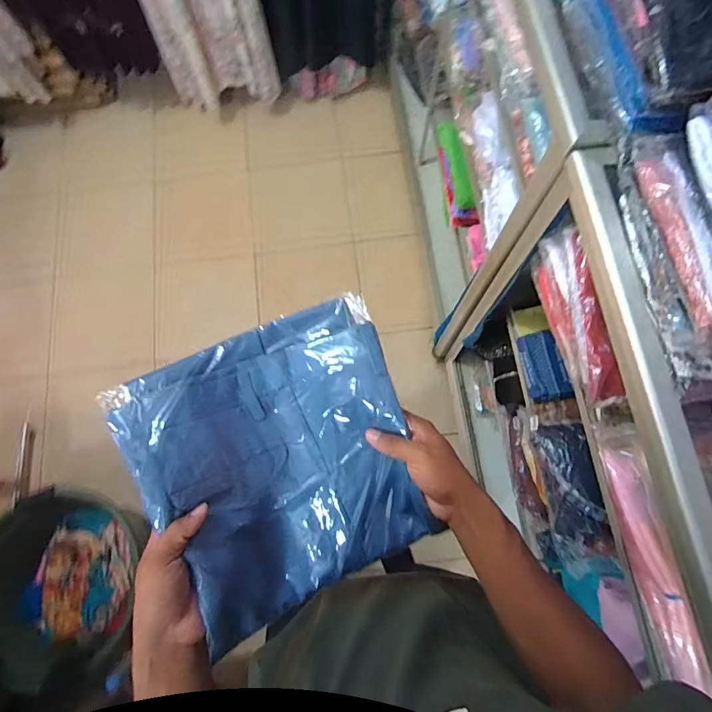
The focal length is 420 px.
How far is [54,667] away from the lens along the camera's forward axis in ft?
3.85

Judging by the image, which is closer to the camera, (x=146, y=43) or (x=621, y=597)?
(x=621, y=597)

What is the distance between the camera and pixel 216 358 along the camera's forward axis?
0.47m

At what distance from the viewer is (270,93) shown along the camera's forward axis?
1736mm

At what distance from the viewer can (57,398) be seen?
4.992 ft

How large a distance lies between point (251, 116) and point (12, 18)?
83.7 cm

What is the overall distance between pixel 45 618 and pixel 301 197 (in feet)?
5.48

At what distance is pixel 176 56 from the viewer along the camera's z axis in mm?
1637

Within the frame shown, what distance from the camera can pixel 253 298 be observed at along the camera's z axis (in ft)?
5.43

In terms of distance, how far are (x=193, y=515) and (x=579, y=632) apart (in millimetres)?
373

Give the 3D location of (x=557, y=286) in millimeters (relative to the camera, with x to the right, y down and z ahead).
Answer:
(321, -111, 675)

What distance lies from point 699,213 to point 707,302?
9.0 centimetres

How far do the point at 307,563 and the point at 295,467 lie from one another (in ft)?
0.35

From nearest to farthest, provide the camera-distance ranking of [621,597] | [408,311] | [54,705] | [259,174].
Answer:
[621,597] → [54,705] → [408,311] → [259,174]

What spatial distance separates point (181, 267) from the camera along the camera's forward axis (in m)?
1.68

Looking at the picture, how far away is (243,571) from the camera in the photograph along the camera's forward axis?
0.44m

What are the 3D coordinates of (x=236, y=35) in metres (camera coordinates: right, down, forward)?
(-0.427, -1.145, 1.512)

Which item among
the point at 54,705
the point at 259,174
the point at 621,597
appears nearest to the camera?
the point at 621,597

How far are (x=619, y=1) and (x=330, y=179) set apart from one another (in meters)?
1.40

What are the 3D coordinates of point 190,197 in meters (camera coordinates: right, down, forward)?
(-0.677, -0.650, 1.734)

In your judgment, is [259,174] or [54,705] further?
[259,174]

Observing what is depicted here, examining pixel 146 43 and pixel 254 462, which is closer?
pixel 254 462

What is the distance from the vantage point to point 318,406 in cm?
47.7
